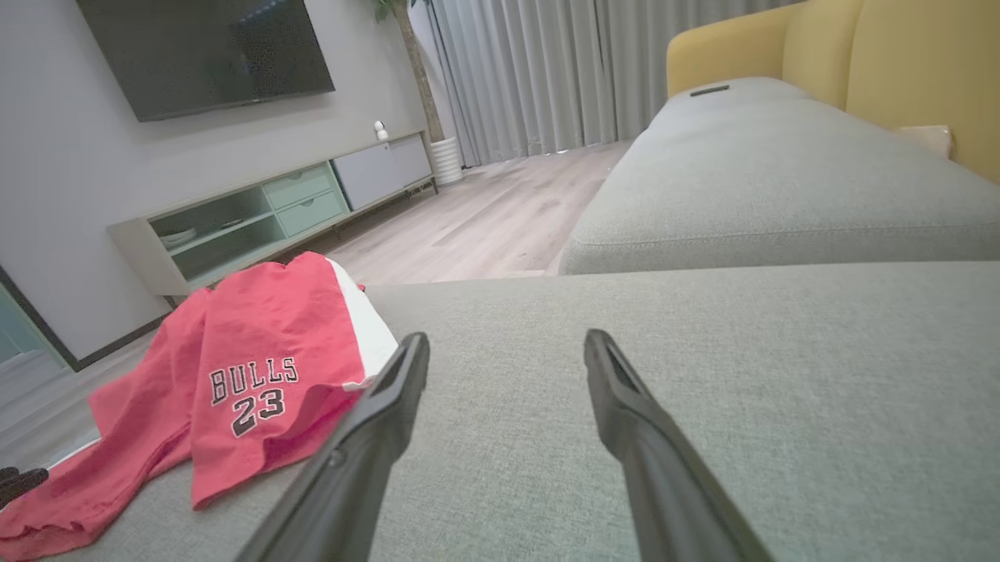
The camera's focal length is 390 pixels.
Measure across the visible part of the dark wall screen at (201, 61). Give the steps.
Actual span ~ 119.6 cm
Opposite edges: (106, 61), (324, 61)
Span in pixels = 324 - 106 = 218 px
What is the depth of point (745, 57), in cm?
209.8
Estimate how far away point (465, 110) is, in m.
3.831
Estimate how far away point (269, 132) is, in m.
2.293
